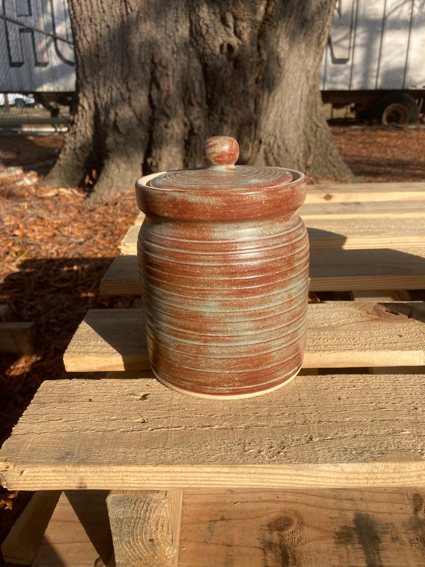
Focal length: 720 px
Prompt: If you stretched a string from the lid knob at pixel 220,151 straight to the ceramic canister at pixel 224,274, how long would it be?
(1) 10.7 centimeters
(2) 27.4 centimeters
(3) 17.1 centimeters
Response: (1)

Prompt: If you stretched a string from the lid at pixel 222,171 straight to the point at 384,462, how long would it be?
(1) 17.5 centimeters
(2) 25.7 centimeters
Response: (2)

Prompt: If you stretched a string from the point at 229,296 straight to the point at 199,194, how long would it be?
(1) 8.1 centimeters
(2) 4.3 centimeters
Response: (1)

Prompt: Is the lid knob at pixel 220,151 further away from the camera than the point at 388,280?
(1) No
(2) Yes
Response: (1)

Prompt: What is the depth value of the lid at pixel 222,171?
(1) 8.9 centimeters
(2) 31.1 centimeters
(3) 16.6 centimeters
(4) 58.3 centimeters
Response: (4)

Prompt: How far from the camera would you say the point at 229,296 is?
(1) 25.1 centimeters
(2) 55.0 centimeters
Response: (2)

